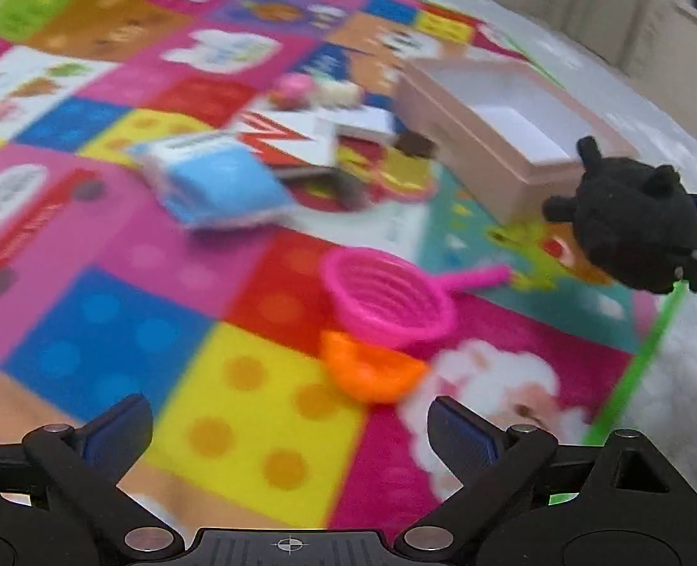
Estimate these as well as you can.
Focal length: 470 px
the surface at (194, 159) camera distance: 0.304 meters
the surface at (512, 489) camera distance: 0.076 meters
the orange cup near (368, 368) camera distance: 0.249 meters
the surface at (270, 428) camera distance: 0.235 meters
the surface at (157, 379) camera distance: 0.239 meters
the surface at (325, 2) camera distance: 0.726 meters
